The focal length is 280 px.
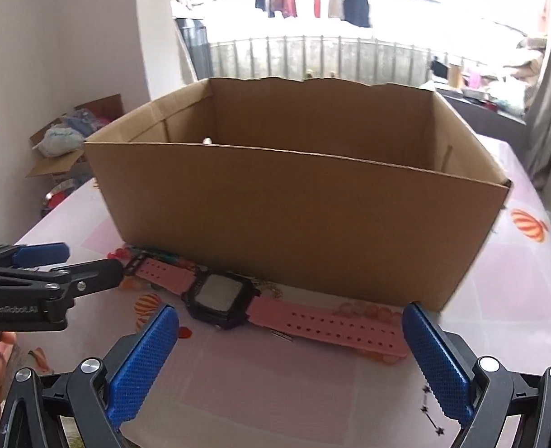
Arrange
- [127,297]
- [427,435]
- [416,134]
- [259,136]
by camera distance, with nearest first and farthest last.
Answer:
1. [427,435]
2. [127,297]
3. [416,134]
4. [259,136]

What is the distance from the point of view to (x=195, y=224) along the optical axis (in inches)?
7.21

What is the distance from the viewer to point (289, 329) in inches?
6.37

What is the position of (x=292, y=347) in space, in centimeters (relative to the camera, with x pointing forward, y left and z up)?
(15.8, -1.0, -7.6)

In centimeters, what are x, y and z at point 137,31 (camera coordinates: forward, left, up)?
(81.5, 57.0, 77.2)

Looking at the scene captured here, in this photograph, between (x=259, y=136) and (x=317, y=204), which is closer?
(x=317, y=204)

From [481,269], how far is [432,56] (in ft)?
6.895

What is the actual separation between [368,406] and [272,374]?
0.059 meters

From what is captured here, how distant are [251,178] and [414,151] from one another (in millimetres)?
227

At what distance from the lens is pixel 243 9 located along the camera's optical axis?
5.606ft

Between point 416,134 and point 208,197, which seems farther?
point 416,134

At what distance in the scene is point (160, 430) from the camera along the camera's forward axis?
11.8cm

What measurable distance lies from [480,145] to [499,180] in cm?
3.7

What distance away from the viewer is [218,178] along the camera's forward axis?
149mm

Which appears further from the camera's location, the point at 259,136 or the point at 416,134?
the point at 259,136

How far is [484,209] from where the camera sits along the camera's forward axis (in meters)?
0.105

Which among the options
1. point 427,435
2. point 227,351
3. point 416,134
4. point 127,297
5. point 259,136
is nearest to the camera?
point 427,435

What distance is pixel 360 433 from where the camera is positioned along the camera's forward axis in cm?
11.2

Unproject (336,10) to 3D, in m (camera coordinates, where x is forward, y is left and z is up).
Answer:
(1.179, -0.317, 1.194)

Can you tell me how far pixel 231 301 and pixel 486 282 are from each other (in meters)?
0.201

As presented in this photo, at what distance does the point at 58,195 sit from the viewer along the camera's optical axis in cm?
84.6

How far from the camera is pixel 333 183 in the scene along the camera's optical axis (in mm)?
128

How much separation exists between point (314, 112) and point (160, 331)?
0.283 metres
